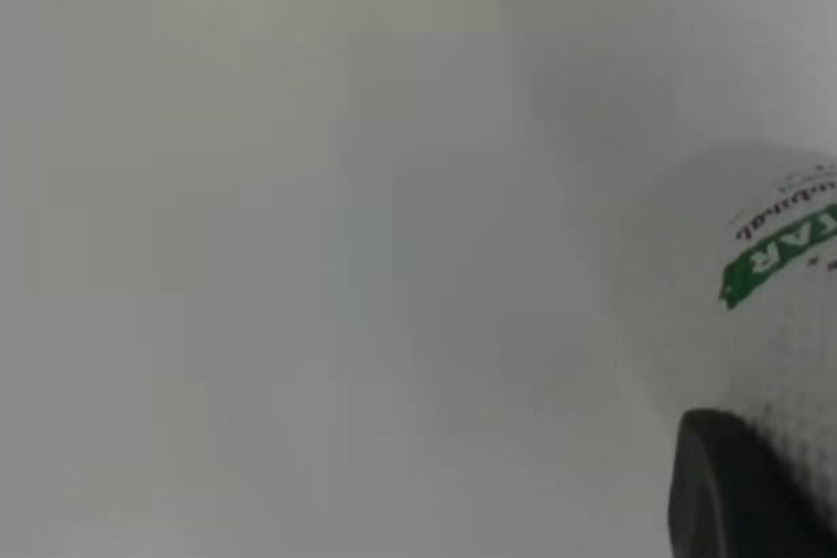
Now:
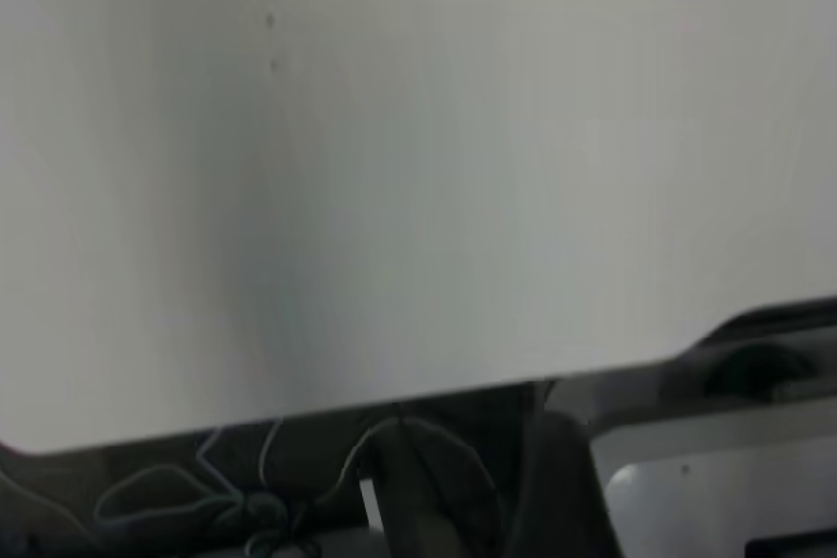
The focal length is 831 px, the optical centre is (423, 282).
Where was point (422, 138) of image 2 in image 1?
out of view
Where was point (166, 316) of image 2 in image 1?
out of view
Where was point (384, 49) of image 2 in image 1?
out of view
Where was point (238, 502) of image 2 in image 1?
out of view
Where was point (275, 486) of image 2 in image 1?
out of view
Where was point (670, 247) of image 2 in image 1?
out of view
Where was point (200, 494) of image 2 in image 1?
out of view
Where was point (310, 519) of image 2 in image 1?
out of view
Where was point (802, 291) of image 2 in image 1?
out of view
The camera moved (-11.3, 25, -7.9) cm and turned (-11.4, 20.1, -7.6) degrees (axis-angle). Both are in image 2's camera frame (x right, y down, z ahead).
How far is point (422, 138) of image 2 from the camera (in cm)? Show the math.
Same point in image 1: out of view, so can't triangulate
Estimated depth ≈ 46.2 cm
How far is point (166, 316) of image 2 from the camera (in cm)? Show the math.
Same point in image 1: out of view, so can't triangulate
Estimated depth ≈ 48.8 cm
